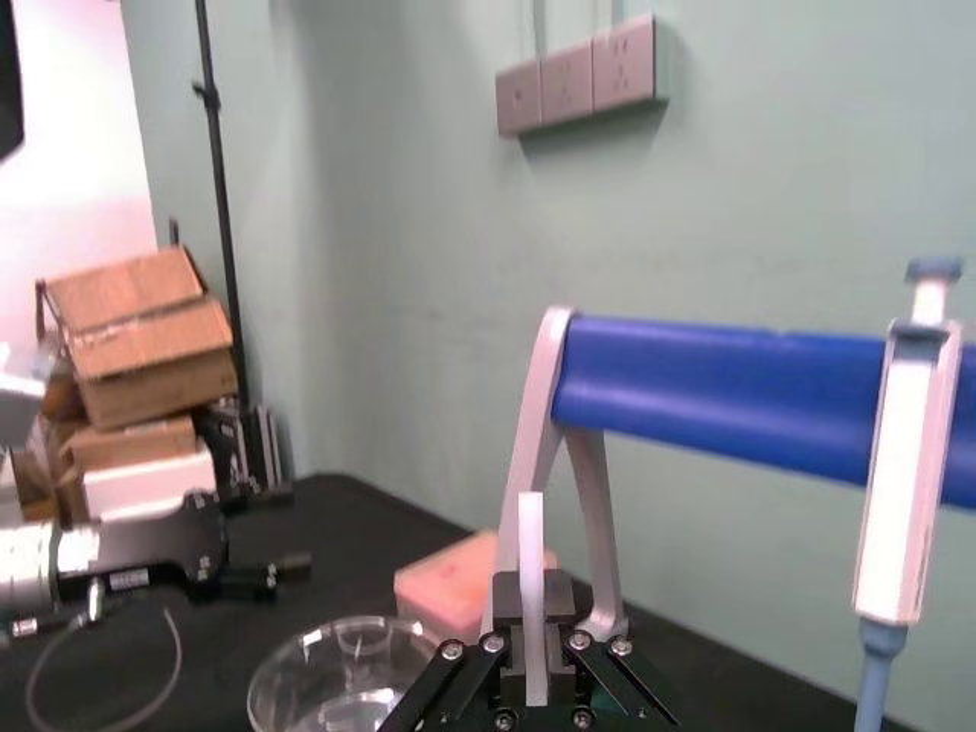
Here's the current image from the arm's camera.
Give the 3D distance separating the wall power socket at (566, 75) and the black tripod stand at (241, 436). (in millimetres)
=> 1239 mm
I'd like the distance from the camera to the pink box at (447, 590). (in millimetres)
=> 468 mm
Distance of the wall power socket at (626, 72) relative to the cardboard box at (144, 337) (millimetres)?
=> 1409 mm
